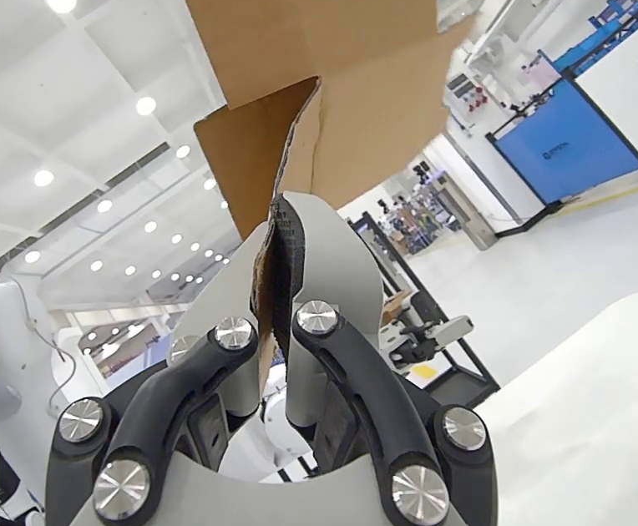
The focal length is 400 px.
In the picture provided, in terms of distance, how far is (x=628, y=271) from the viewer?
239.4 cm

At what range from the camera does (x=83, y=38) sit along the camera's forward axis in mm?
2890

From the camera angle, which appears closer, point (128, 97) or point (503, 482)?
point (503, 482)

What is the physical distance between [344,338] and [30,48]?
12.466 feet

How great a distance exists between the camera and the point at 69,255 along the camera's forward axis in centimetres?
504.2

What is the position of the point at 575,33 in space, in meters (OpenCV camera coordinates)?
(3.060, -2.717, 4.590)

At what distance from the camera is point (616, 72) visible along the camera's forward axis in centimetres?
298.2

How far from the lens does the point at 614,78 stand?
9.932 ft

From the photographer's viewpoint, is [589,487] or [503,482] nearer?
[589,487]

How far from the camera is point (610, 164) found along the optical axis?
360.8cm

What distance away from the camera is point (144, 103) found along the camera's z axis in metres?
3.86

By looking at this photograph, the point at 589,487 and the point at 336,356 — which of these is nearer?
the point at 336,356

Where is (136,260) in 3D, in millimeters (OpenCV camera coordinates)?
(-2897, -4, 5986)

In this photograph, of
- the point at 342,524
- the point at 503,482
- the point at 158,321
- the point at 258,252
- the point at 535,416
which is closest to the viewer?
the point at 342,524

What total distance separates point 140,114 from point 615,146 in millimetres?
4559

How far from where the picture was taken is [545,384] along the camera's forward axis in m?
0.62

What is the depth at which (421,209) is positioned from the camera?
5.35 m

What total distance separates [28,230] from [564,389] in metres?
5.19

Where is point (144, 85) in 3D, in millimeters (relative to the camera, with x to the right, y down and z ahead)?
(-1795, -1750, 3699)

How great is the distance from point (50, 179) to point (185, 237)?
7.900ft

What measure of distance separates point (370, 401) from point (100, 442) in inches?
1.84

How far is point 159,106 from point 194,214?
2147 mm

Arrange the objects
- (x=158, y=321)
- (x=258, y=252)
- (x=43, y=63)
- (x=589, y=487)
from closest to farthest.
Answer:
(x=258, y=252)
(x=589, y=487)
(x=43, y=63)
(x=158, y=321)
